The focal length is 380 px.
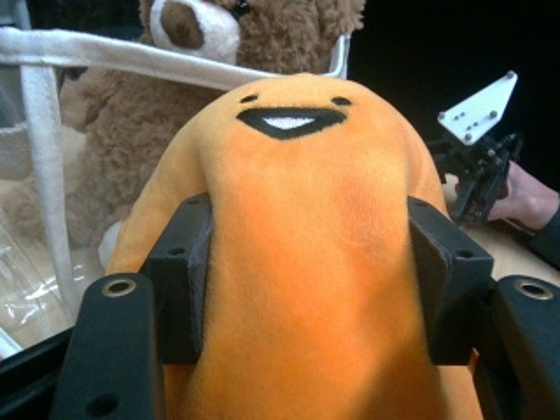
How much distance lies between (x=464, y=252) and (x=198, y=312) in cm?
5.6

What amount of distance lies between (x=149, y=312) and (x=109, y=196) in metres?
0.244

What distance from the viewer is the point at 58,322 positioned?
0.867 feet

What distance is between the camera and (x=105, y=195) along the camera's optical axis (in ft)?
0.926

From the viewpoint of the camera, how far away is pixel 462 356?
0.264 feet

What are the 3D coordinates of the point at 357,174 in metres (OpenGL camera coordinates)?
(0.019, 0.009, -0.094)

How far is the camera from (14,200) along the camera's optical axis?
13.37 inches

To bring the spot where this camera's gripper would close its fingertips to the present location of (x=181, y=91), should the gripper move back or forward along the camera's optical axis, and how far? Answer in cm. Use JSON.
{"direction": "forward", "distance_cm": 14.2}

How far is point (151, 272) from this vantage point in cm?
7.3

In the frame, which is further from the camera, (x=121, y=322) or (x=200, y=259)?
(x=200, y=259)

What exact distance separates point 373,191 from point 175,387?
62 mm

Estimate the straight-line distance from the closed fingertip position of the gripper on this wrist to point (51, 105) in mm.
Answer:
93

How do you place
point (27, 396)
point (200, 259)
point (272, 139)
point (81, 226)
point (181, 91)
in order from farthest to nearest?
point (81, 226)
point (181, 91)
point (272, 139)
point (200, 259)
point (27, 396)

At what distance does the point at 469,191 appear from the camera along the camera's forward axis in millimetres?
406

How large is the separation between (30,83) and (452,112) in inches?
15.40

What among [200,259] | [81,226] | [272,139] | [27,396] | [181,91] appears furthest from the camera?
[81,226]

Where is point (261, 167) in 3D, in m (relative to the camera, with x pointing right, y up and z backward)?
(-0.005, 0.011, -0.095)

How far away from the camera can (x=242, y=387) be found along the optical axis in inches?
3.00

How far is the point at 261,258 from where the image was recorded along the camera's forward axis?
8.4 cm

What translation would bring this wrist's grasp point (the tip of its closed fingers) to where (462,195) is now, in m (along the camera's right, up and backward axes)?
(0.189, 0.024, -0.298)

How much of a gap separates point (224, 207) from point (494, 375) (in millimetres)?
64

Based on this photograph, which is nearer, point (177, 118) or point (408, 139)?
point (408, 139)

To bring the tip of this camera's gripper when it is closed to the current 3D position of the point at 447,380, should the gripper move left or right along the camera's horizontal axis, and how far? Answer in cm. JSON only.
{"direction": "right", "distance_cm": 3.0}

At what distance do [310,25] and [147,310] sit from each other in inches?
8.48

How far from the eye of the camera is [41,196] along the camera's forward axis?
136 mm

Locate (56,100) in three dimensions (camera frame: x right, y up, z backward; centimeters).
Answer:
(-7.5, 3.7, -12.4)

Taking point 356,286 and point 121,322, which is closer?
point 121,322
